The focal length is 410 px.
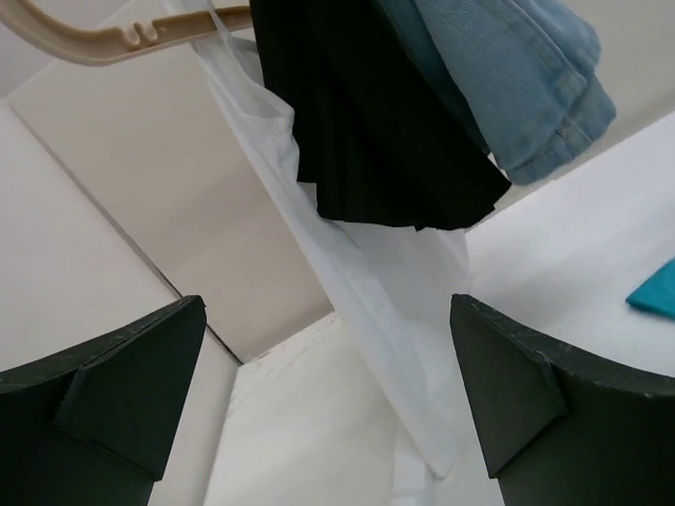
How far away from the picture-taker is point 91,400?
84mm

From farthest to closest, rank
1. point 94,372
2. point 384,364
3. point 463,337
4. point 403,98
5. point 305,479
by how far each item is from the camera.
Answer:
point 305,479
point 384,364
point 403,98
point 463,337
point 94,372

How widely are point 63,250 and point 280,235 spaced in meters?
0.303

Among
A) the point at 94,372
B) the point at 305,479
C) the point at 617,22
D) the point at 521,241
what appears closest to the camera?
the point at 94,372

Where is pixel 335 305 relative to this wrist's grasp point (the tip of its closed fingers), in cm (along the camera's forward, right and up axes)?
(16.0, 0.2, -1.8)

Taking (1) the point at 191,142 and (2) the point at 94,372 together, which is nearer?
(2) the point at 94,372

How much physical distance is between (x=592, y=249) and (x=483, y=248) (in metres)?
0.156

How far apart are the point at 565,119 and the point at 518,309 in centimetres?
26.8

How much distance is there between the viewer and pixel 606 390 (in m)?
0.062

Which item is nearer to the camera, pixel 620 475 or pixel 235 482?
pixel 620 475

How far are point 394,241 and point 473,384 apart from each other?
11.10 inches

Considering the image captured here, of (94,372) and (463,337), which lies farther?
(463,337)

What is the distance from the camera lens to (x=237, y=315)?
0.734 metres

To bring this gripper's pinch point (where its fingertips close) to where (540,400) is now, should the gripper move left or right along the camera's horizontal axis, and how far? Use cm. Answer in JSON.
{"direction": "right", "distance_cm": 4.6}

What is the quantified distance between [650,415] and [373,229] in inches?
12.44

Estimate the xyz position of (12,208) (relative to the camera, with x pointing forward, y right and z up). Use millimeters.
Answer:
(481, -387, 60)

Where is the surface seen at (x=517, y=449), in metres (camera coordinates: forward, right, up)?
(0.094, 0.041, -0.044)

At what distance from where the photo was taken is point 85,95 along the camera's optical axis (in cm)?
58.2

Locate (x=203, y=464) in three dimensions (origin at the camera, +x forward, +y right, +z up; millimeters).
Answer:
(545, -183, -273)

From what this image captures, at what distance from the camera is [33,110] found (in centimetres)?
58.3

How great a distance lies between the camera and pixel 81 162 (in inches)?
24.14

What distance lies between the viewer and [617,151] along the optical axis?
0.616 metres

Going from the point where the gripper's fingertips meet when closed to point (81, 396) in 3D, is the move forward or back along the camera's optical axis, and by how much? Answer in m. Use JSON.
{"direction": "back", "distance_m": 0.069}

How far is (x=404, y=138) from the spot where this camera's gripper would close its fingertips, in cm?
16.3

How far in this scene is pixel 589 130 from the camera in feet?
0.803

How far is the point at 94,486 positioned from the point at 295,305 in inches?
25.63

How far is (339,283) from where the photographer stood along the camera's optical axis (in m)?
0.306
